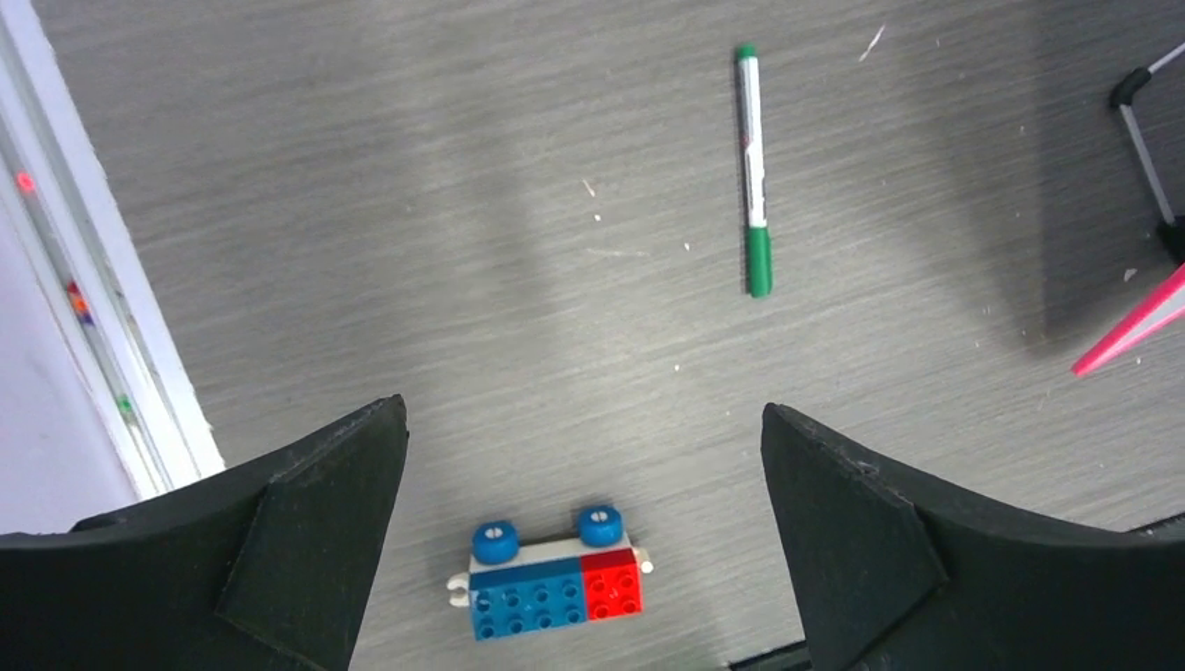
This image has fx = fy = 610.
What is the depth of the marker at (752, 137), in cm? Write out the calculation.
Real size ≈ 14.3 cm
Edges: (748, 43), (761, 296)
Size in pixels = √((761 − 748)² + (296 − 43)²) = 253 px
Depth = focal length × real size ÷ size in pixels = 610 × 14.3 ÷ 253 = 34.5 cm
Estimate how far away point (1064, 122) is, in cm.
37.5
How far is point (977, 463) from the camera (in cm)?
41.3
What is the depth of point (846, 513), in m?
0.10
